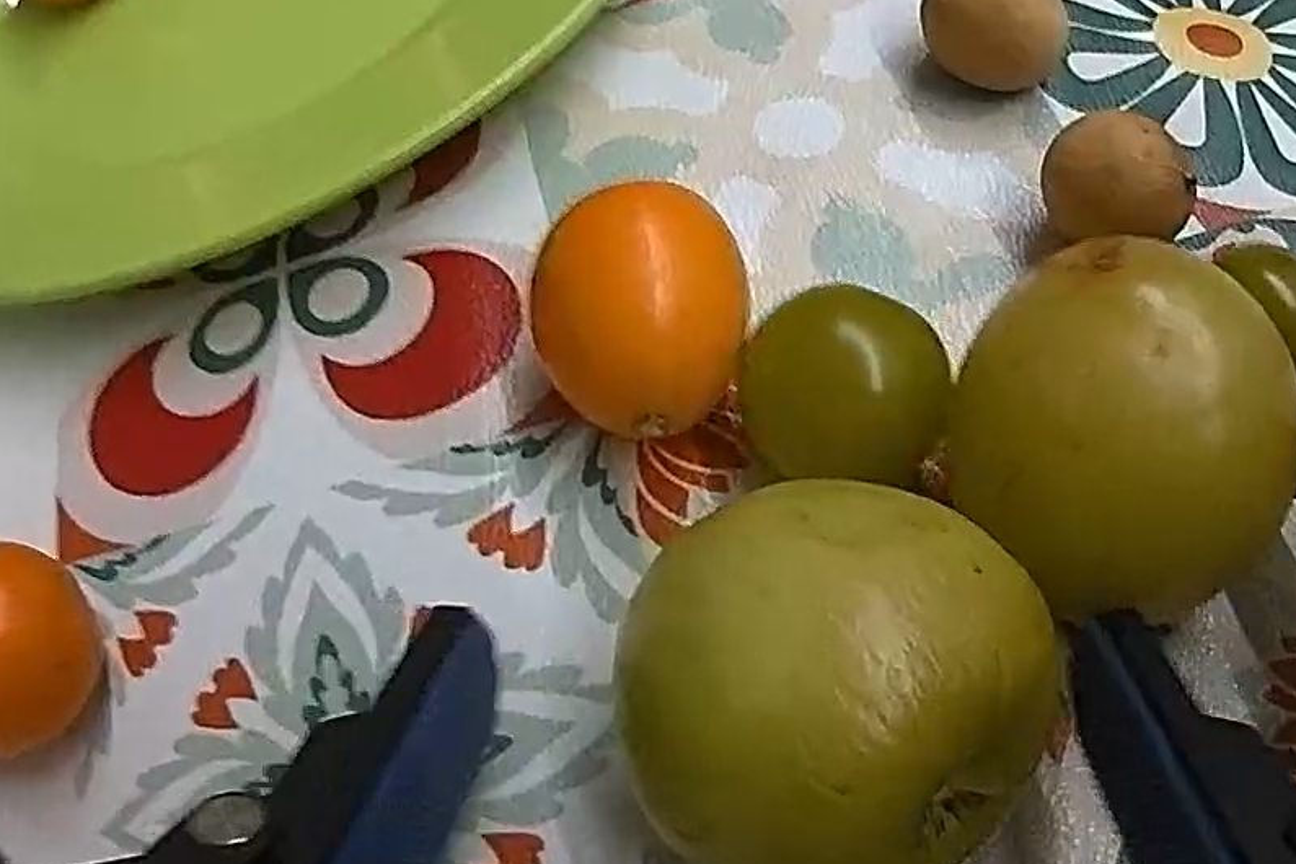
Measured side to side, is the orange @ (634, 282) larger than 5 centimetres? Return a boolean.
false
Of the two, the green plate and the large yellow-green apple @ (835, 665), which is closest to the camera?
the large yellow-green apple
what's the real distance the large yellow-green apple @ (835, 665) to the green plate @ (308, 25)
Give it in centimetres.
18.2 centimetres
